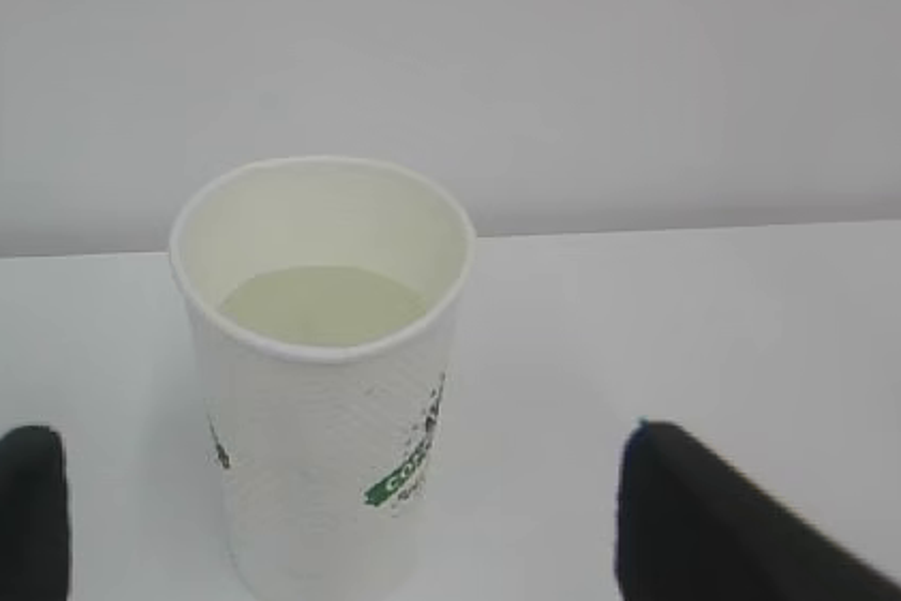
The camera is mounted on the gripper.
Can you tell me the distance from the gripper's fingers to the paper cup?
Answer:
13.1 cm.
